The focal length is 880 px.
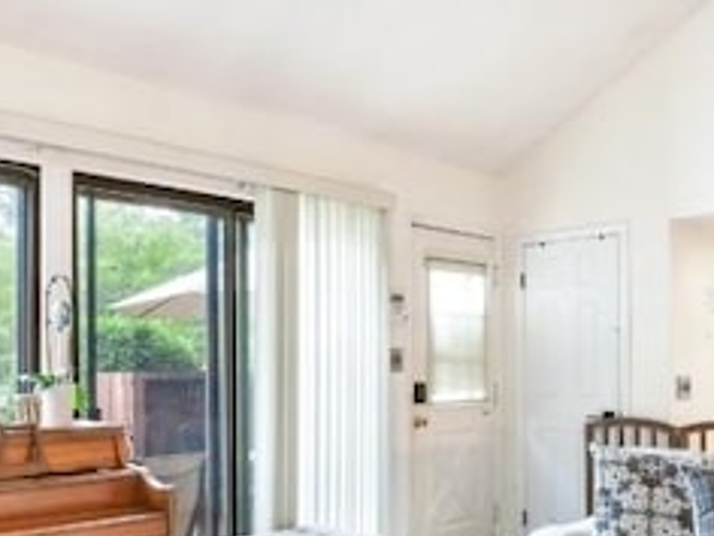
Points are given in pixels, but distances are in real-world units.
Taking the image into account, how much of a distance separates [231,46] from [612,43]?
2.34m

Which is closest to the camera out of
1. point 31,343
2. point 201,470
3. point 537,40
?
point 31,343

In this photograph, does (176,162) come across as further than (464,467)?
No

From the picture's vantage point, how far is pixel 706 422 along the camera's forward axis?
5.03 metres

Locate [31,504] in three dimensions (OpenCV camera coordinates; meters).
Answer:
(-0.98, 0.71, 2.48)

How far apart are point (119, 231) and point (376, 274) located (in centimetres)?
155

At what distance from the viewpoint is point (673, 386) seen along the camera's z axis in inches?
206

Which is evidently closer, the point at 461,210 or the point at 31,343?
the point at 31,343

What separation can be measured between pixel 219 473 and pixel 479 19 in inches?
97.0

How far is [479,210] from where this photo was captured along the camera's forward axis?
5754 millimetres

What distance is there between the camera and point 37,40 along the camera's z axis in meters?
3.31

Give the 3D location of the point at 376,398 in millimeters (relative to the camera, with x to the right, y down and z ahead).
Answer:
(81, 705, 4707)

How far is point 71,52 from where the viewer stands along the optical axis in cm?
344

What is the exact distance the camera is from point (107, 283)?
143 inches

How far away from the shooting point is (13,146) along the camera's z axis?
10.7 ft

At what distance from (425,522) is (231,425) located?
1644 mm

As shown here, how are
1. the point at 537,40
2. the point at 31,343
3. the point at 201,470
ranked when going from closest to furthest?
1. the point at 31,343
2. the point at 201,470
3. the point at 537,40

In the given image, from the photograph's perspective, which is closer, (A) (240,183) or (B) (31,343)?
(B) (31,343)

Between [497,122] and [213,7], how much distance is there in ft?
7.38

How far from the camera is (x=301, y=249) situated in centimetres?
439

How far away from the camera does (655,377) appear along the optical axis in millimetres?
5261

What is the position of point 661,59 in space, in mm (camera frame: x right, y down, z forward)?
(1617, -1110, 5390)

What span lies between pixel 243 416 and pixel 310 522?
0.63m
